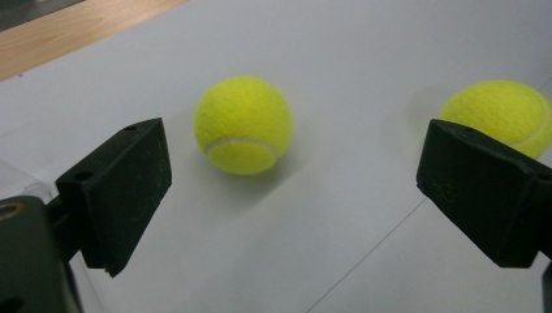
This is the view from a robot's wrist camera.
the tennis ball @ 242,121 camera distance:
6.4 inches
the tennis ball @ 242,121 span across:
2.4 inches
